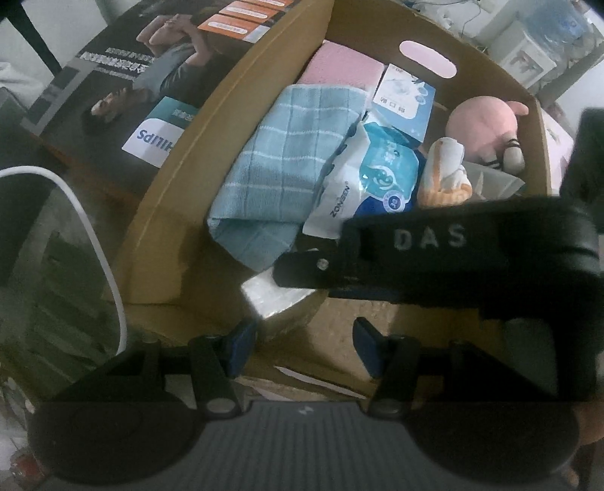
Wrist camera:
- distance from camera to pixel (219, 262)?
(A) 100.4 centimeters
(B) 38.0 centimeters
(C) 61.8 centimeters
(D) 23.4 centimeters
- (D) 23.4 centimeters
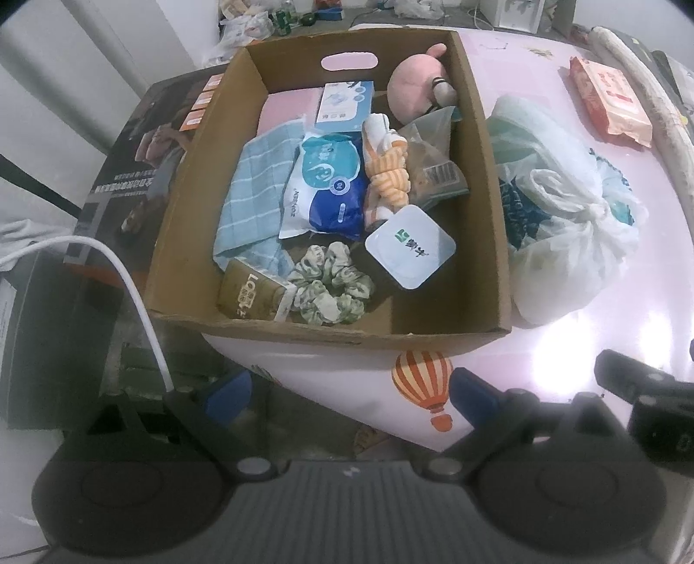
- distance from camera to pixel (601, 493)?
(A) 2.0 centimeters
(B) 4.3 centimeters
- (B) 4.3 centimeters
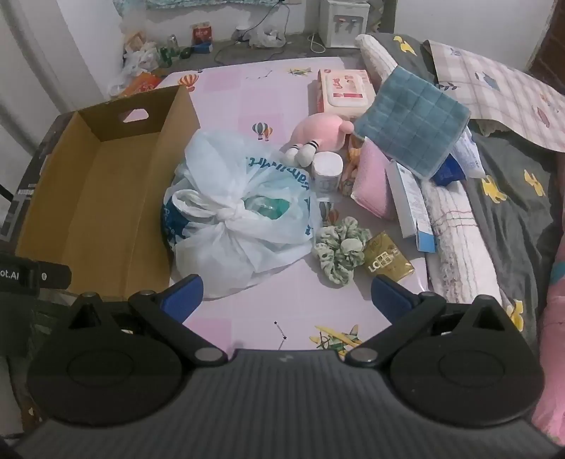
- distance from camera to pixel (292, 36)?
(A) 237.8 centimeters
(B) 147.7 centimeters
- (B) 147.7 centimeters
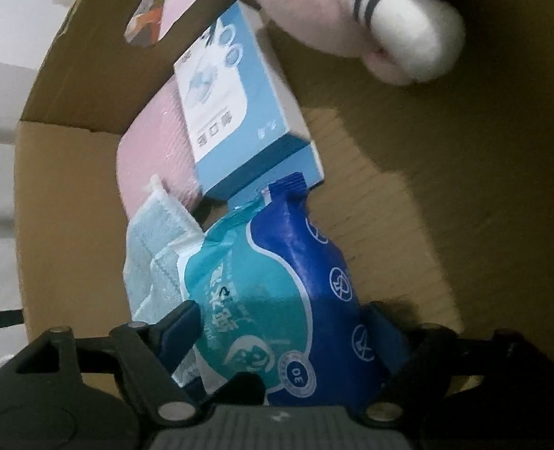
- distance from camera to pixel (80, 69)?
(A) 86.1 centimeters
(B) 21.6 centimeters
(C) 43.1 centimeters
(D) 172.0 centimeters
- (B) 21.6 centimeters
